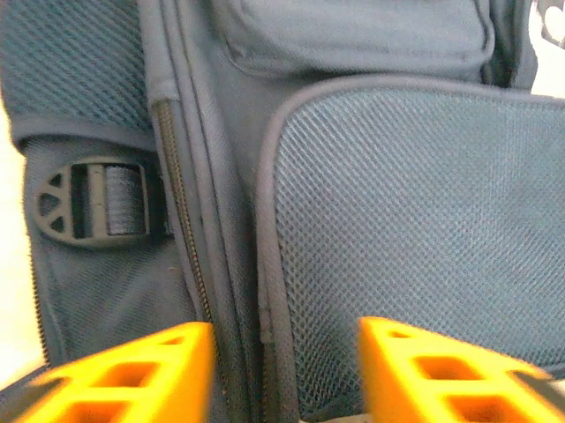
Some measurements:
**Is it the spot at pixel (359, 189) or the spot at pixel (491, 149) that's closer to the camera?**
The spot at pixel (359, 189)

**Give me the range from the camera to the spot at pixel (206, 90).**
Approximately 0.102 m

**Find the distance between the spot at pixel (491, 149) and the spot at pixel (195, 94).**
Approximately 0.107 m

**How far is the spot at pixel (193, 77) located from the spot at pixel (324, 308)?**
Approximately 0.080 m

**Are the camera and the spot at pixel (193, 77) separated by more than 0.051 m? Yes or no?**
Yes

